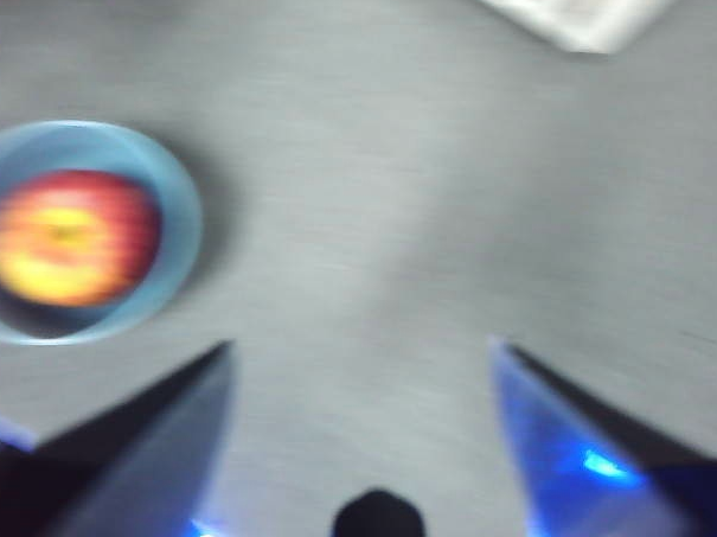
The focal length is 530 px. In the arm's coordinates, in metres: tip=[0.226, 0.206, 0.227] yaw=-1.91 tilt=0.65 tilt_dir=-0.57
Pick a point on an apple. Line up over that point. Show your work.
Apple: pixel (69, 235)
Going straight down, the gripper lands at: (309, 374)
Error right in the image ≈ -0.126 m
Error up in the image ≈ 0.065 m
Image right, in the arm's axes = (cos(yaw), sin(yaw)) = (cos(-1.91), sin(-1.91)) = (-0.333, -0.943)
Image up, in the arm's axes = (-sin(yaw), cos(yaw)) = (0.943, -0.333)
Move = error right · image right + error up · image up = -0.126 · (-0.333, -0.943) + 0.065 · (0.943, -0.333) = (0.103, 0.097) m
Target = tip + move = (0.226, 0.206) + (0.103, 0.097) = (0.329, 0.303) m
Length of the move = √(0.103² + 0.097²) = 0.141 m
Lined up to begin with (within 0.02 m)? 0.141 ≥ 0.02, so no
